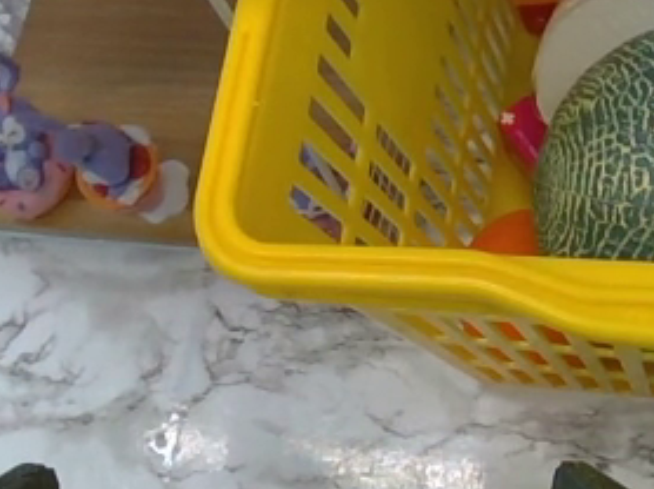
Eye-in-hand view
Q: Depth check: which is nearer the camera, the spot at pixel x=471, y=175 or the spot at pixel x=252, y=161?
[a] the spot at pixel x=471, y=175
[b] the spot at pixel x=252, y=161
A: [b]
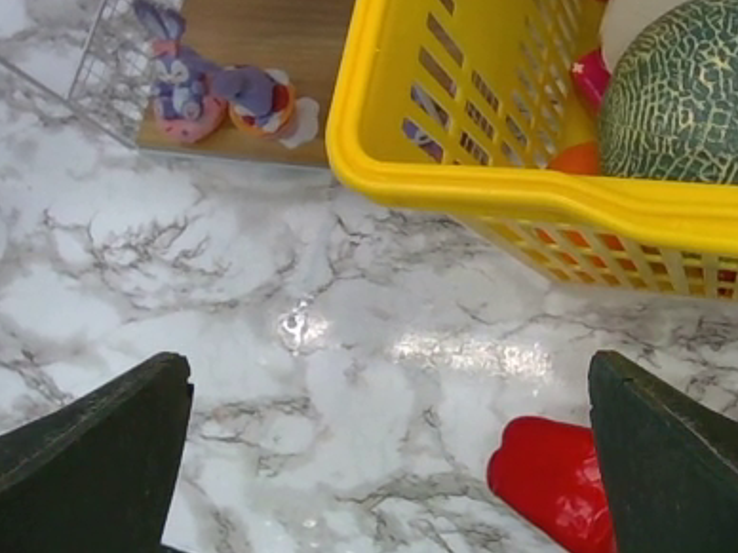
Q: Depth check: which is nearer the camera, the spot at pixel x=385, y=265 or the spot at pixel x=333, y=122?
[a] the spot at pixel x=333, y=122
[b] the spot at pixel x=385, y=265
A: [a]
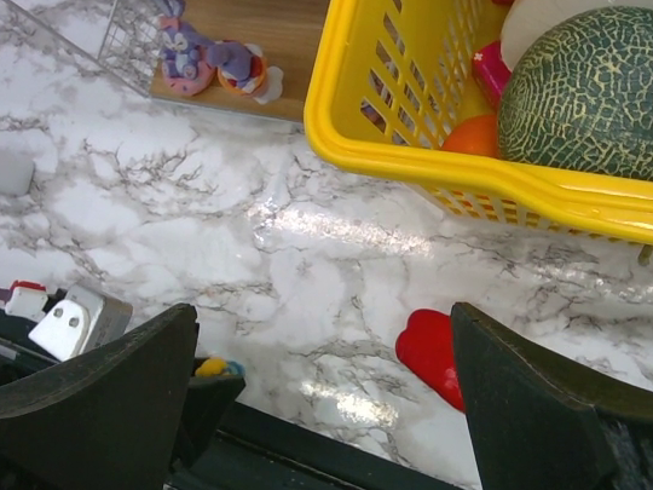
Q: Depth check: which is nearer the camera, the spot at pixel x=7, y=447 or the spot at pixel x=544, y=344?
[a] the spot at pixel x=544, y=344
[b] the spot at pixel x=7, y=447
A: [b]
